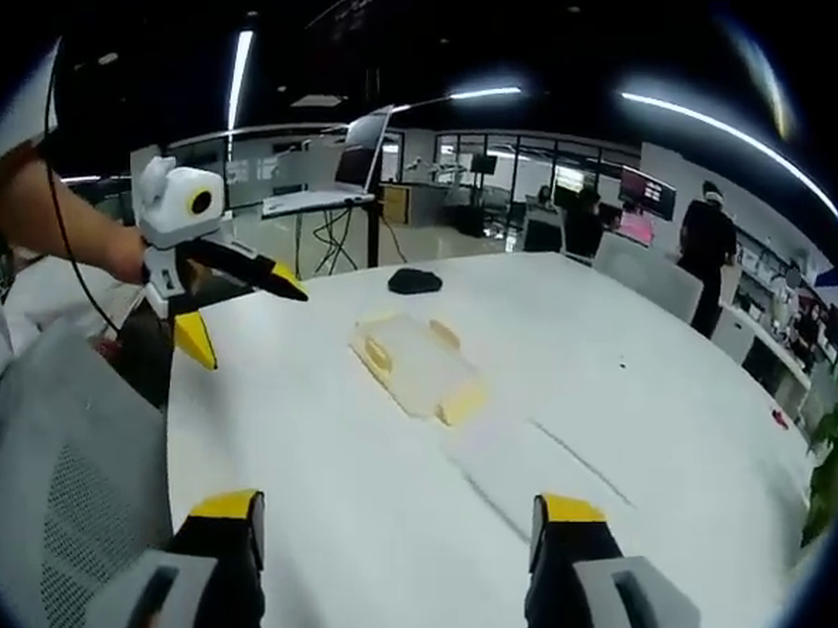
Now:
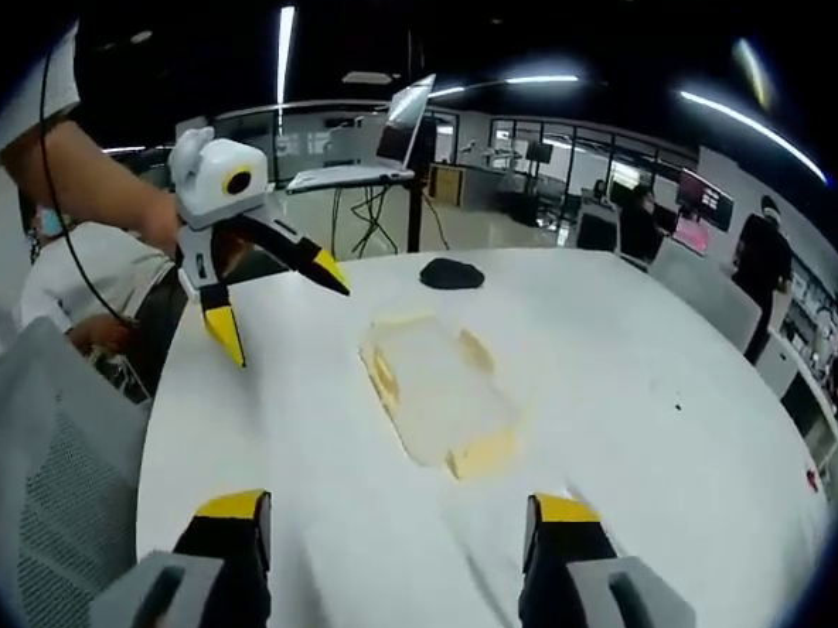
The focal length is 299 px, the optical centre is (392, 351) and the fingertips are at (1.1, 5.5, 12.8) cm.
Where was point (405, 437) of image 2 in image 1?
[400, 399]
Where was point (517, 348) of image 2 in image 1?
[479, 333]
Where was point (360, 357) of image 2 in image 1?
[351, 348]
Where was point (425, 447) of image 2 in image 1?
[417, 404]
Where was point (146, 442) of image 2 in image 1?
[169, 437]
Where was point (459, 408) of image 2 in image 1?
[439, 376]
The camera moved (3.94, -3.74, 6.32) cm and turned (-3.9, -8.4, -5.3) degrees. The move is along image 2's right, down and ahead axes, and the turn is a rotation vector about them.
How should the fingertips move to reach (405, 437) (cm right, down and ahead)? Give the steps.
Match in image 1: (400, 399)
Lens distortion: small
Corrected for the turn = (400, 399) rotated by (3.9, 8.4, 5.3) degrees = (440, 381)
Disparity in y = 381 − 437 = -56 px
Pixels from centre = 381 − 351 = 30 px
Depth = (focal length × move down − pixels from centre × move ahead) / disparity = (299 × (-3.74) − 30 × 6.32) / (-56) = (-1118.26 − 189.6) / (-56) = -1307.86 / (-56) = 23.4 cm
Right of the camera ≈ 1.1 cm
Down from the camera ≈ 7.0 cm
Offset = (right, down, depth) − fingertips = (1.1, 7.0, 23.4) − (1.1, 5.5, 12.8) = (0.0, 1.5, 10.6) cm
Would the fingertips close on that exact spot? no
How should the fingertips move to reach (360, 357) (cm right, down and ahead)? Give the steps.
Match in image 1: (351, 348)
Lens distortion: small
Corrected for the turn = (351, 348) rotated by (3.9, 8.4, 5.3) degrees = (396, 326)
Disparity in x = 396 − 360 = 36 px
Pixels from centre = 396 − 392 = 4 px
Depth = (focal length × move right − pixels from centre × move ahead) / disparity = (299 × 3.94 − 4 × 6.32) / 36 = (1178.06 − 25.28) / 36 = 1152.78 / 36 = 32.0 cm
Right of the camera = (x − centre x) × depth / focal length = (360 − 392) × 32.0 / 299 = -3.4 cm
Down from the camera = (y − centre y) × depth / focal length = (357 − 351) × 32.0 / 299 = 0.6 cm
Offset = (right, down, depth) − fingertips = (-3.4, 0.6, 32.0) − (1.1, 5.5, 12.8) = (-4.5, -4.9, 19.2) cm
Would the fingertips close on that exact spot? no
